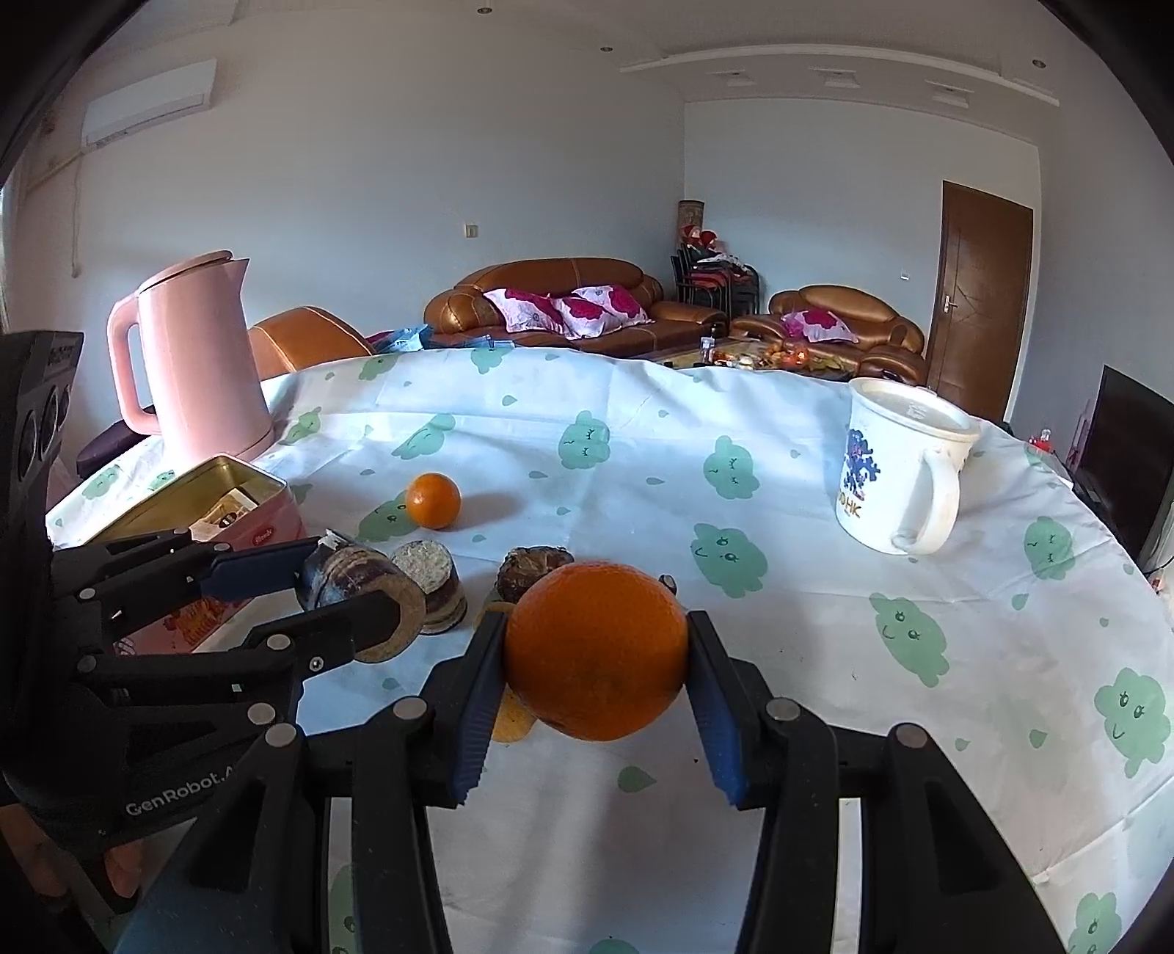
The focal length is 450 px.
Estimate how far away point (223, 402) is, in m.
0.333
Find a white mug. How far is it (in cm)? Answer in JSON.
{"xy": [910, 442], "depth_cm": 21.1}
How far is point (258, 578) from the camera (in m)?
0.132
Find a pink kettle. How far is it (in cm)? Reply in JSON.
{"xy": [226, 395], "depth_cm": 33.5}
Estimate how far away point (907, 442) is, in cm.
21.3
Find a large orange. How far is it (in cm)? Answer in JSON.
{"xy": [596, 641], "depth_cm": 9.6}
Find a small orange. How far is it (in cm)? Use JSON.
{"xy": [430, 498], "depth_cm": 26.4}
